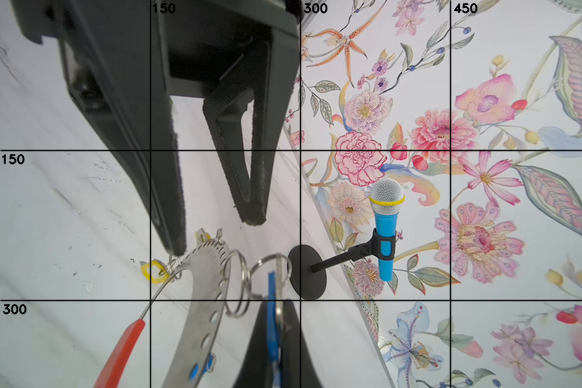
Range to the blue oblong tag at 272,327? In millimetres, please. 76 millimetres
